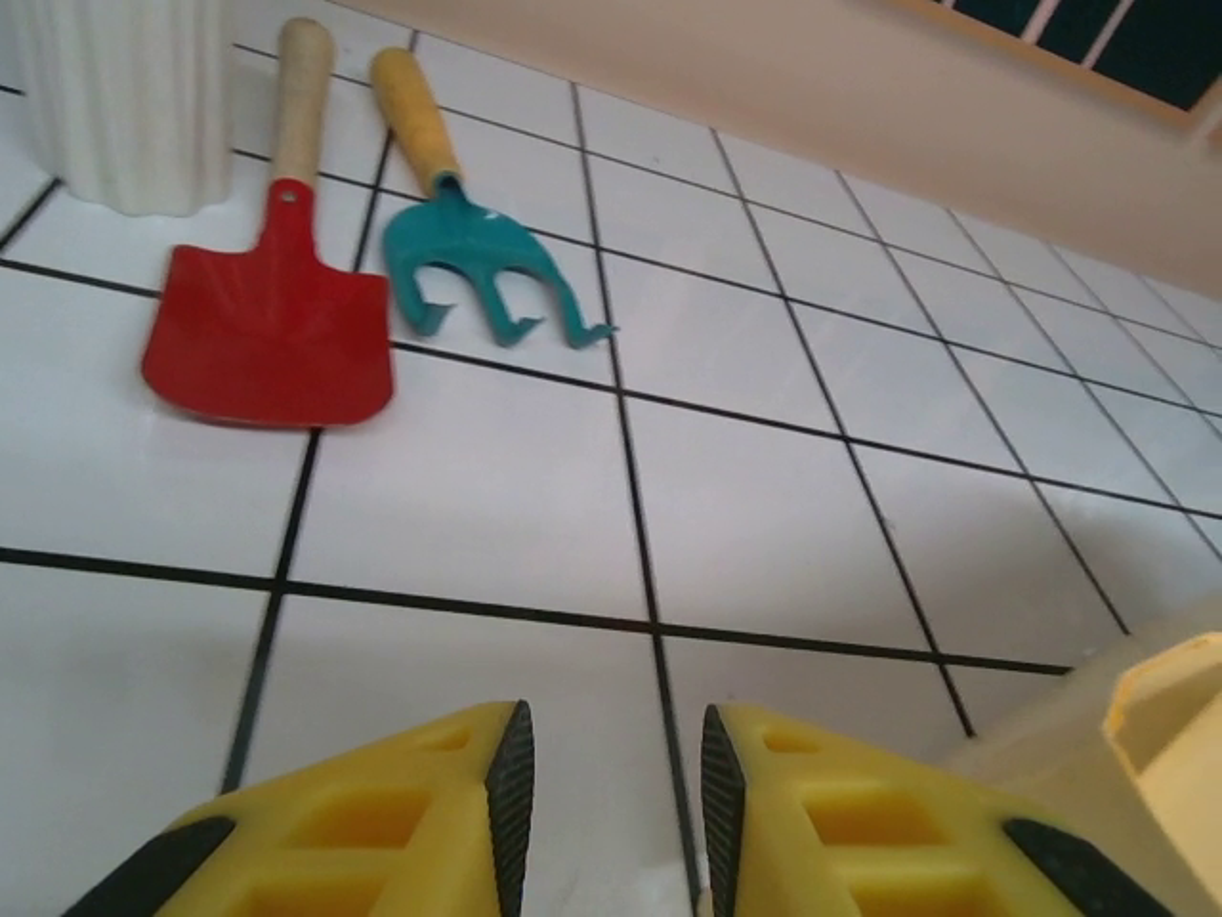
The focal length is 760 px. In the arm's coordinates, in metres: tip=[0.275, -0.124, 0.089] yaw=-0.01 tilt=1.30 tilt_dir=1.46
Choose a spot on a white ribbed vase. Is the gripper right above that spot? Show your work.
White ribbed vase: pixel (115, 86)
Spot straight below the gripper: below the image
Offset right in the image ≈ -0.148 m
Offset up in the image ≈ 0.196 m
Image right, in the arm's axes = (cos(yaw), sin(yaw)) = (cos(-0.01), sin(-0.01)) = (1.000, -0.010)
Image up, in the arm's axes = (-sin(yaw), cos(yaw)) = (0.010, 1.000)
Move = offset right × image right + offset up × image up = -0.148 × (1.000, -0.010) + 0.196 × (0.010, 1.000) = (-0.146, 0.197) m
New position = tip + move = (0.275, -0.124) + (-0.146, 0.197) = (0.129, 0.073) m
Length of the move = √((-0.146)² + 0.197²) = 0.245 m
Lined up (within 0.02 m)? 0.245 ≥ 0.02, so no
